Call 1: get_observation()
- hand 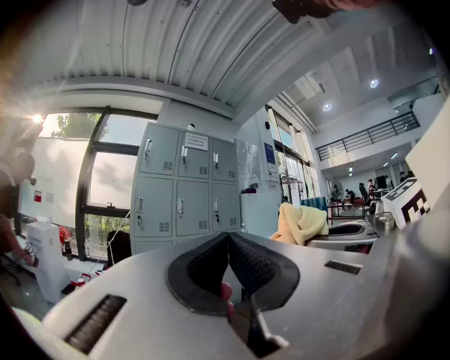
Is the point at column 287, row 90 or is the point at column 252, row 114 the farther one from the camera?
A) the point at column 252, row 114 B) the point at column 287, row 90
B
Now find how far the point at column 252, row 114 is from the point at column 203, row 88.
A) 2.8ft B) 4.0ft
A
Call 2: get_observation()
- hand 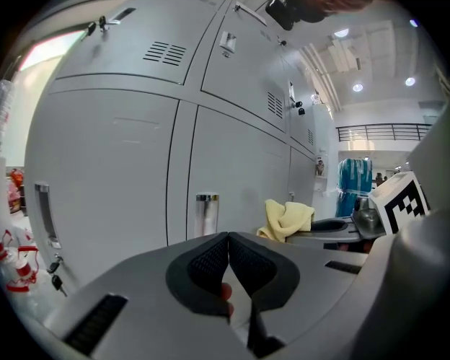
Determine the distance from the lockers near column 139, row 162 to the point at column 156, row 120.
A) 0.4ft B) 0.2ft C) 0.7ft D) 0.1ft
B
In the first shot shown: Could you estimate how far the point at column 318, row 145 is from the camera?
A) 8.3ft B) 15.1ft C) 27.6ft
B
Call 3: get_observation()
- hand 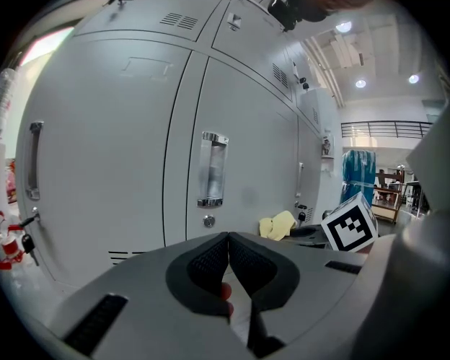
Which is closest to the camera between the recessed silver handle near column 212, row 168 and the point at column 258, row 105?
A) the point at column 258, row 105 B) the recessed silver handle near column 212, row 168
B
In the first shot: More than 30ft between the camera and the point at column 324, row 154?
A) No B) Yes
A
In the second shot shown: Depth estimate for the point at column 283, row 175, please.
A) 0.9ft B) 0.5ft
A
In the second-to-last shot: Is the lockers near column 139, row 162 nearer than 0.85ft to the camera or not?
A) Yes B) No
A
